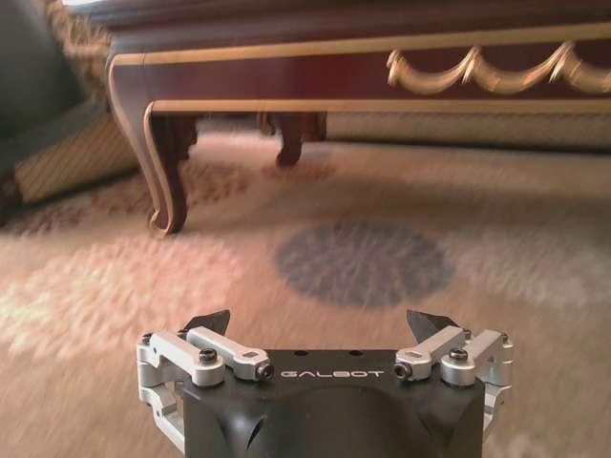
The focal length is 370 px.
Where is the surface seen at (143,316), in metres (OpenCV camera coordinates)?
(-0.260, 0.141, 0.615)

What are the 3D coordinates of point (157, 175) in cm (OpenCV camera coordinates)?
(-33.3, -13.0, 86.2)

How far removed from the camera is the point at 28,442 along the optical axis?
0.438 meters

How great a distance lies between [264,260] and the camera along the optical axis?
813mm

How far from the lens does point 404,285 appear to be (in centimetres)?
71.2

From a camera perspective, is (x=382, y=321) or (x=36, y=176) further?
(x=36, y=176)

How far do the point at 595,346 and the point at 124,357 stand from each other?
69.5 centimetres

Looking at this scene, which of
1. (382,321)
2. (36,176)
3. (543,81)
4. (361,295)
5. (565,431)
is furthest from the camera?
(36,176)

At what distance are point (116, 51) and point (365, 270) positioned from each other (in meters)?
0.674

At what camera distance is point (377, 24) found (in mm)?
539

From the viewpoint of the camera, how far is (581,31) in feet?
1.486

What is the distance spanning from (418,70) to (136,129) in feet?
1.962

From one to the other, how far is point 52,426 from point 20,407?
67mm

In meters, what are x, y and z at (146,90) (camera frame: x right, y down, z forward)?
(-0.316, -0.289, 0.758)

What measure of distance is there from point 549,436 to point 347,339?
0.874 ft

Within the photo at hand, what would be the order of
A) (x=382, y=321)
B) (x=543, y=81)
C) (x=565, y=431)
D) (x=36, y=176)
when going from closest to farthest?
(x=565, y=431)
(x=543, y=81)
(x=382, y=321)
(x=36, y=176)

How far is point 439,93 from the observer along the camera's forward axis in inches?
21.61

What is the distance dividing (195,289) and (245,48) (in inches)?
17.21

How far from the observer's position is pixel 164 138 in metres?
0.838

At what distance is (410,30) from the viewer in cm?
52.6

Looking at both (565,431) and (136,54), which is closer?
(565,431)

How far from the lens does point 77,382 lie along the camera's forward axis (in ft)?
1.697

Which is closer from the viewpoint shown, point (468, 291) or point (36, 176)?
point (468, 291)
